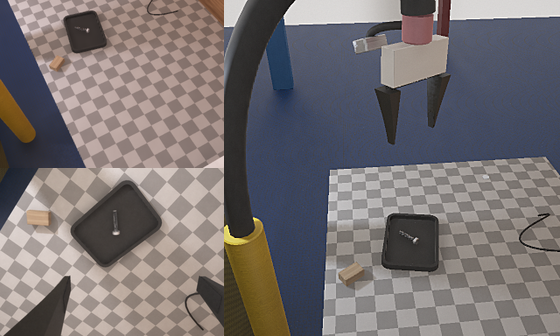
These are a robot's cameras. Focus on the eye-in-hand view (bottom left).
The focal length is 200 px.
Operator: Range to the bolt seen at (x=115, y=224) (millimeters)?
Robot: 399 mm.
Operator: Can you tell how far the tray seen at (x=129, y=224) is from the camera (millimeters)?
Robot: 409 mm.
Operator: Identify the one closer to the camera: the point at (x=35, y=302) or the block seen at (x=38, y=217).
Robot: The block seen at (x=38, y=217).
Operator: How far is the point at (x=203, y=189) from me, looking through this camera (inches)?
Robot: 15.3 in.
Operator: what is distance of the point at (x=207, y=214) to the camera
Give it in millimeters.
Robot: 406 mm.
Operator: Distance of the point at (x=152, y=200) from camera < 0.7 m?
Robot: Yep.
